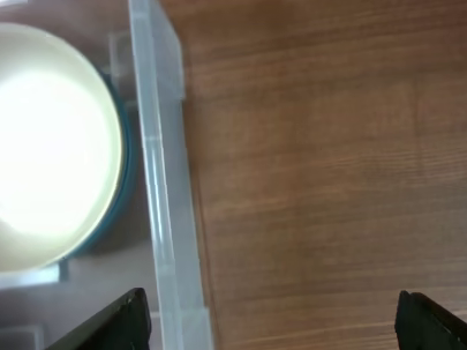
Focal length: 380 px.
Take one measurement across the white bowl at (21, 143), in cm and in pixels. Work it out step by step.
Physical span ≈ 19.7 cm
Edge pixels: (20, 25), (20, 270)
Apparent span = 270 − 25 = 245 px
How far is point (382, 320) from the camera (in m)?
0.34
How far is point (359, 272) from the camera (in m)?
0.35
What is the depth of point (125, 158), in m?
0.30
